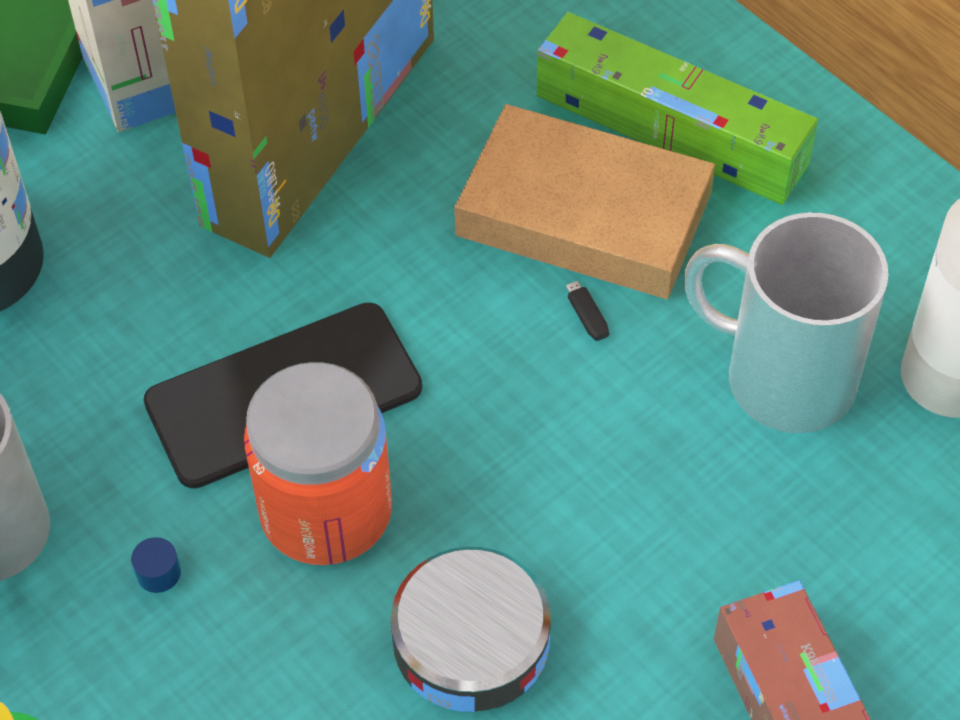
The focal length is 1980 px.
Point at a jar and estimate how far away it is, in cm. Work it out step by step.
Pixel: (318, 463)
Edge pixels: (250, 472), (387, 455)
Span in the image = √((387 - 250)² + (472 - 455)²) = 138 px
Physical span ≈ 7.3 cm
Distance from the camera = focal length × physical span / span in the image = 1980 × 7.3 / 138 = 104.7 cm
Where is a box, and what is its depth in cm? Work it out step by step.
Pixel: (675, 106)
Edge pixels: (540, 47), (808, 165)
Span in the image = √((808 - 540)² + (165 - 47)²) = 293 px
Physical span ≈ 18.5 cm
Distance from the camera = focal length × physical span / span in the image = 1980 × 18.5 / 293 = 125.0 cm
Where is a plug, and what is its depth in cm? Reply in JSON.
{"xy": [587, 311], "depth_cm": 119.2}
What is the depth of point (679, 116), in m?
1.233
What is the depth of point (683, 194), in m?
1.212
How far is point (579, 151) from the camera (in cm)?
123.1
